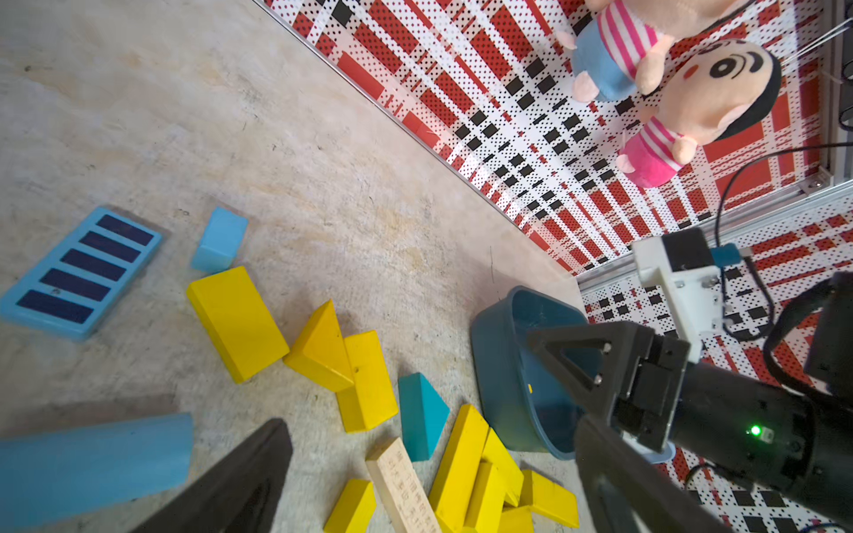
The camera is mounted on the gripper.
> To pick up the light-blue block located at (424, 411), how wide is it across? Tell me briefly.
That'd be about 0.038 metres.
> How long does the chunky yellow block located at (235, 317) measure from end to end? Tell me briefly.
Around 0.060 metres long.
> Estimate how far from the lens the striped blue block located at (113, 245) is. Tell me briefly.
The camera is 0.152 metres from the striped blue block located at (113, 245).
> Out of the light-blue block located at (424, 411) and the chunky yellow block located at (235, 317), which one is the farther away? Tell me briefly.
The light-blue block lies farther out.
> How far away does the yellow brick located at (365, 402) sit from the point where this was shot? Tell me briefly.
I'd estimate 0.200 metres.
